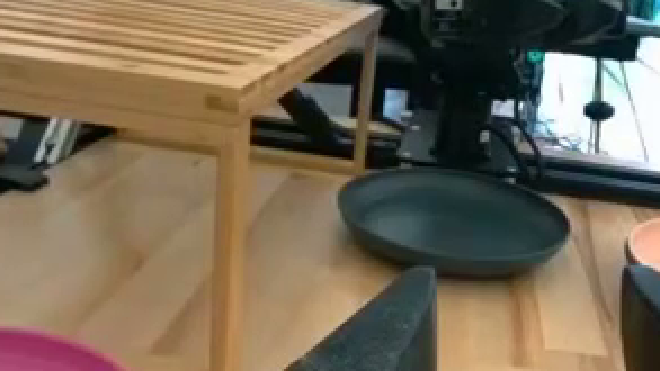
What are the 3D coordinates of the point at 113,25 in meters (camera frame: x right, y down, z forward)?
(-0.121, -0.093, 0.449)

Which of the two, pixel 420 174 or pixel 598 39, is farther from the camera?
pixel 420 174

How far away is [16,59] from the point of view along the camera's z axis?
0.356m

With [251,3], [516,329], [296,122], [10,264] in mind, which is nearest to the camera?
[516,329]

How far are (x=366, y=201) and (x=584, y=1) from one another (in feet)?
0.811

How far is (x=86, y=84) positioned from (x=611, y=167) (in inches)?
23.66

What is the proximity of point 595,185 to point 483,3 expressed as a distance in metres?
0.292

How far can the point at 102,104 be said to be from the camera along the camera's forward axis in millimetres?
353

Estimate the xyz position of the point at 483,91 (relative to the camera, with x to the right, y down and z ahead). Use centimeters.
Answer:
(15.7, -9.6, 72.8)

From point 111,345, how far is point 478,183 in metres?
0.362

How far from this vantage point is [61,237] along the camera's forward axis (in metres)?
0.569

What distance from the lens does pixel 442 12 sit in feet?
1.792

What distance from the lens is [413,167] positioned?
0.687 meters

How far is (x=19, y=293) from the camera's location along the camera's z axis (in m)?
0.491

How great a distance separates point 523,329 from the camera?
479 mm

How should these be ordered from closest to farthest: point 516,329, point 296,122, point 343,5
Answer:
1. point 516,329
2. point 343,5
3. point 296,122

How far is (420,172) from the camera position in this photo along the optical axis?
0.682 m

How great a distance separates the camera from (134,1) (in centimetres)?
55.8

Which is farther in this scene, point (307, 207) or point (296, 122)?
point (296, 122)

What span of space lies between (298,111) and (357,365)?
0.699 metres

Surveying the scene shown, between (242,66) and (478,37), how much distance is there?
9.16 inches

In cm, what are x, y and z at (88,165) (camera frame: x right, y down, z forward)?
(-21.2, -1.9, 71.3)

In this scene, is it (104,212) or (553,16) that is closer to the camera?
(553,16)
